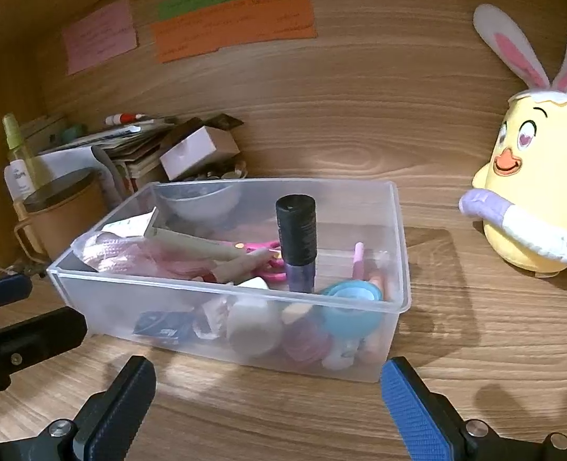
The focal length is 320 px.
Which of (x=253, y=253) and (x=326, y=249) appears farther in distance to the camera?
(x=326, y=249)

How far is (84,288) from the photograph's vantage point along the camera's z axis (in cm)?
20.4

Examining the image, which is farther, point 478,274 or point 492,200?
point 478,274

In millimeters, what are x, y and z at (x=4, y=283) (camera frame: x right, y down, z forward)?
(-186, 28, 156)

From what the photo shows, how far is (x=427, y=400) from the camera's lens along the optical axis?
0.259 ft

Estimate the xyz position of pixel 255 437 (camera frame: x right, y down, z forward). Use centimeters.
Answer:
(-1.5, 12.0, 16.2)

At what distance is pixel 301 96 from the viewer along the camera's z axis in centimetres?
36.6

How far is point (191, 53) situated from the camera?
1.193 feet

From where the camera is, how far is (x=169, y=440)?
0.160 metres

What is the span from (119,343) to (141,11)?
16.43 inches

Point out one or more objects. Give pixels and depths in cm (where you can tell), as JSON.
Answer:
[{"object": "black cap", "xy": [297, 243], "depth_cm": 21.3}, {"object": "blue round case", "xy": [346, 303], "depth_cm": 15.3}, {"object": "clear plastic box", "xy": [399, 243]}]

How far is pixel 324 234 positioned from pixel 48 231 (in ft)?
0.931

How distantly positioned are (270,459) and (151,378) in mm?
98

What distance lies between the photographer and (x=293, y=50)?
339mm

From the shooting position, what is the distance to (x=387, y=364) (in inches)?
4.14

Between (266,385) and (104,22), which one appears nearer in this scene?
(266,385)

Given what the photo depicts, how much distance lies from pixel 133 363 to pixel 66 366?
192mm

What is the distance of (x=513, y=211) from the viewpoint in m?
0.211
